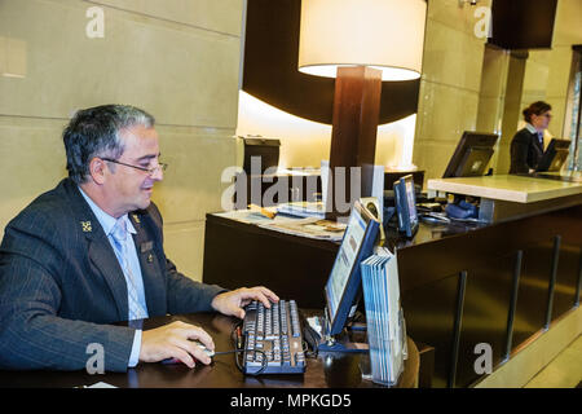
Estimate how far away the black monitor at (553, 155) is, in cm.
460.2
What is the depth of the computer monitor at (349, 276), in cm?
126.8
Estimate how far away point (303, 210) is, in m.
2.684
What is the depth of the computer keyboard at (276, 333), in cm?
128.0
